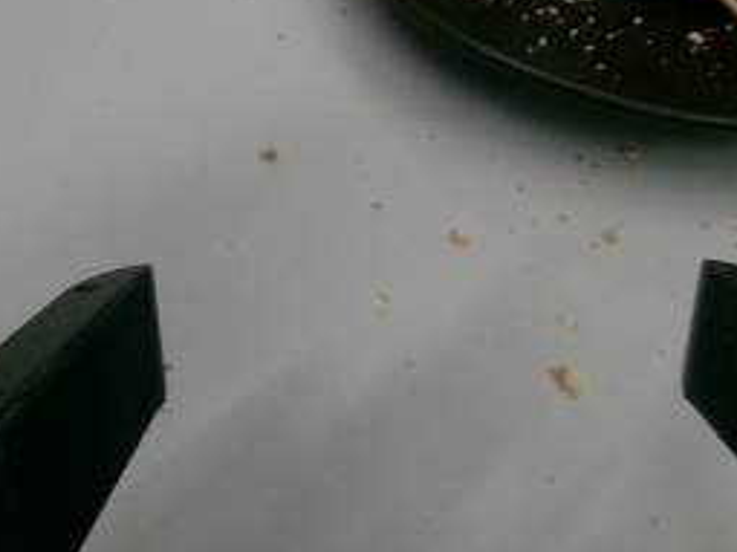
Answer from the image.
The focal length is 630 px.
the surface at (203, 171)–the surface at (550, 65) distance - 9.3 cm
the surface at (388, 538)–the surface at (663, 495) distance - 5.5 cm
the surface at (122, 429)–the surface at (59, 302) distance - 1.8 cm
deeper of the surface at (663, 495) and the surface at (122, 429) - the surface at (663, 495)
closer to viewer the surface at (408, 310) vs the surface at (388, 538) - the surface at (388, 538)
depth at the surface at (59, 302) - 7.8 cm
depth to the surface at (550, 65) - 15.7 cm
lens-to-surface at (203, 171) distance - 16.2 cm
